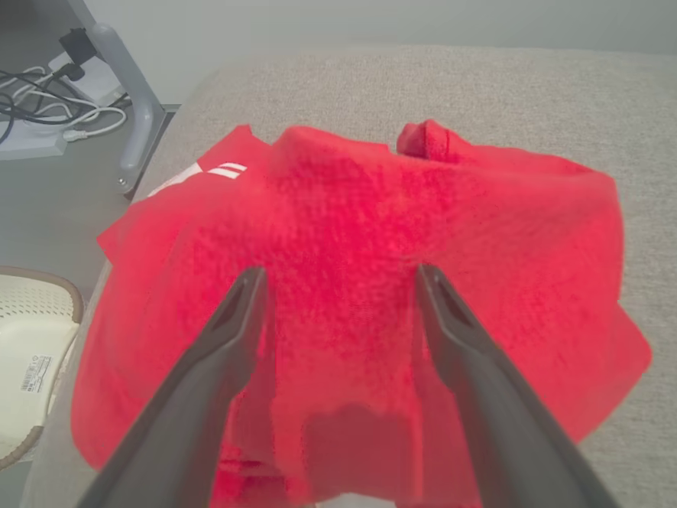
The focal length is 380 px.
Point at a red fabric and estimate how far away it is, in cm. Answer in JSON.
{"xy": [336, 212], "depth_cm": 10.4}
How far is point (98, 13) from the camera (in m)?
0.554
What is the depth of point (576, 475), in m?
0.051
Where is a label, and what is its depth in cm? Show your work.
Location: (40, 361)
Edges: (29, 391), (42, 355)
Size in the image = sqrt((42 - 29)^2 + (391 - 355)^2) = 38 px
Actual size: about 5.5 cm
Distance = focal length * actual size / size in the image = 380 * 5.5 / 38 = 55.0 cm
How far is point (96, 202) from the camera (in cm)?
70.4
